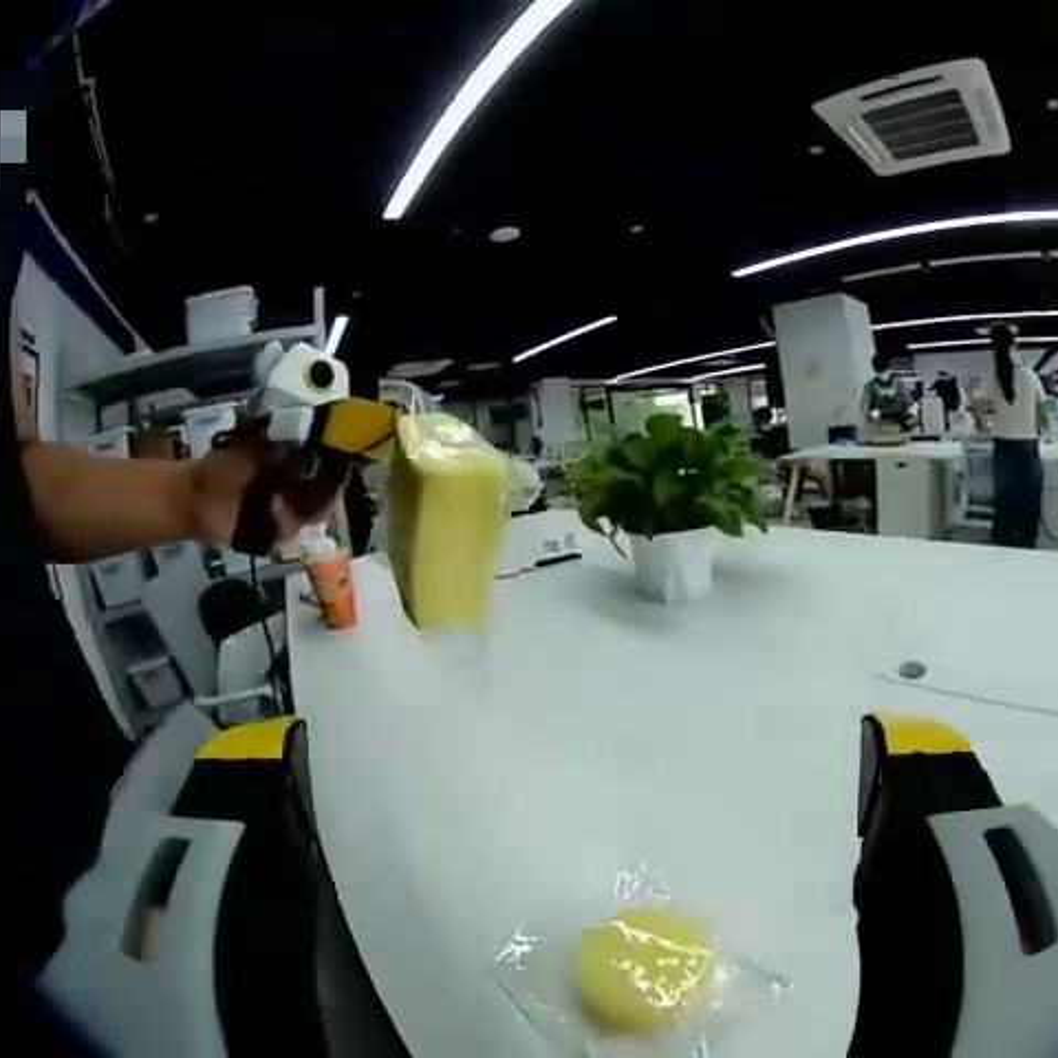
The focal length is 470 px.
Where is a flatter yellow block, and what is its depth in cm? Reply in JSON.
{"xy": [446, 523], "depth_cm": 17.7}
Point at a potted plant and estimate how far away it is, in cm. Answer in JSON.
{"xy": [673, 483], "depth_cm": 70.8}
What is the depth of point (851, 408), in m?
4.682
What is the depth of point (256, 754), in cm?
7.3
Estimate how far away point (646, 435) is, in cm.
81.7
